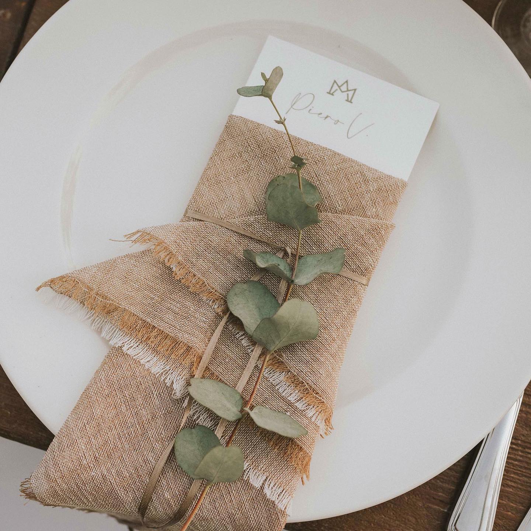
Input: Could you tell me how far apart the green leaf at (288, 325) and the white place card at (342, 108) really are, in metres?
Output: distance from the green leaf at (288, 325) to the white place card at (342, 108) is roughly 0.147 meters
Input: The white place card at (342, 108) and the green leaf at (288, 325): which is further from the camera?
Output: Checking the white place card at (342, 108) against the green leaf at (288, 325), the farther from the camera turns out to be the white place card.
